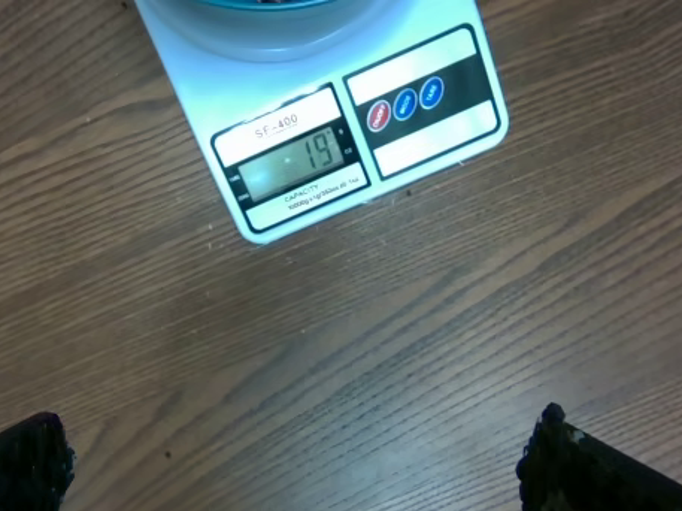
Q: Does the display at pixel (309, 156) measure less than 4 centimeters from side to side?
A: Yes.
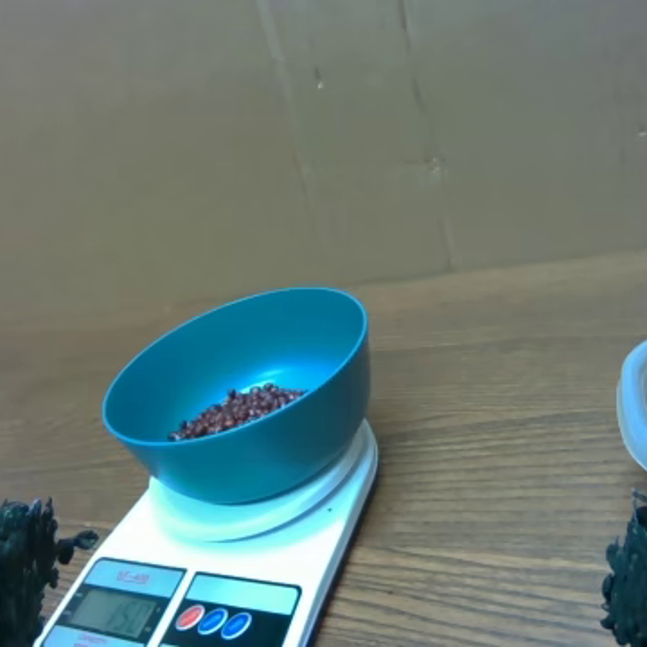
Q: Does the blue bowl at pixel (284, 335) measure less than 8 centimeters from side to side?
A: No.
